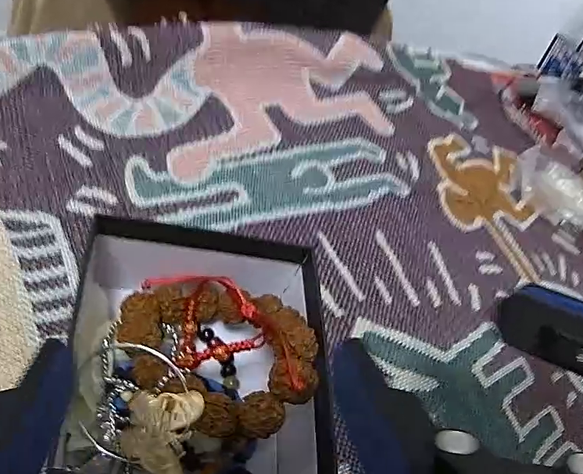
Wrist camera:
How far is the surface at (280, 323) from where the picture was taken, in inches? 8.1 in
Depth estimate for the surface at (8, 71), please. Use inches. 11.7 in
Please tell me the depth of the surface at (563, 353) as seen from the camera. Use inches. 5.1 in
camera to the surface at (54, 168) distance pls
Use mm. 279 mm
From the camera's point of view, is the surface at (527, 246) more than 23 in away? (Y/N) N
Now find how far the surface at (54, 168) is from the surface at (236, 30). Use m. 0.204 m
